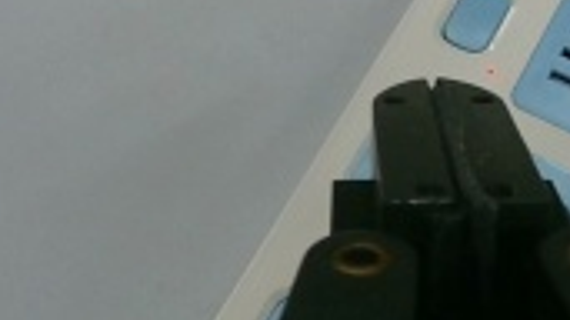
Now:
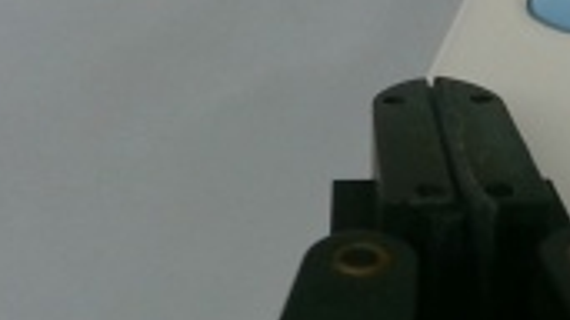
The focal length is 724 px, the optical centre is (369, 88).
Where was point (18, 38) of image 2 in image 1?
[42, 40]
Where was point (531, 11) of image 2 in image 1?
[444, 36]
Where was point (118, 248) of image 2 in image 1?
[108, 206]
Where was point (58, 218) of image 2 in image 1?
[60, 181]
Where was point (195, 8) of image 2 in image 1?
[191, 28]
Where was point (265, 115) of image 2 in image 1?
[239, 111]
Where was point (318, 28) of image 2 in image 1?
[287, 50]
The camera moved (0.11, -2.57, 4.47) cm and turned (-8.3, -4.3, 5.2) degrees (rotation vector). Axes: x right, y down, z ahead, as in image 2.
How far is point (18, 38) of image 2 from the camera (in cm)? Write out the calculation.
In image 1: (42, 40)
Lens distortion: small
Without the rotation = (42, 40) rotated by (8.3, 4.3, -5.2) degrees = (93, -37)
Parallax in x = 93 - 18 = 75 px
Pixels from centre = 93 - 369 = -276 px
Depth = (focal length × move right - pixels from centre × move ahead) / parallax = (724 × 0.11 - (-276) × 4.47) / 75 = (79.64 - (-1233.72)) / 75 = 1313.36 / 75 = 17.5 cm
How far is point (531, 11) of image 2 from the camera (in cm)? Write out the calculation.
In image 1: (444, 36)
Lens distortion: small
Without the rotation = (444, 36) rotated by (8.3, 4.3, -5.2) degrees = (492, -82)
Parallax in y = -82 - 11 = -93 px
Pixels from centre = -82 - 88 = -170 px
Depth = (focal length × move down - pixels from centre × move ahead) / parallax = (724 × (-2.57) - (-170) × 4.47) / (-93) = (-1860.68 - (-759.9)) / (-93) = -1100.78 / (-93) = 11.8 cm
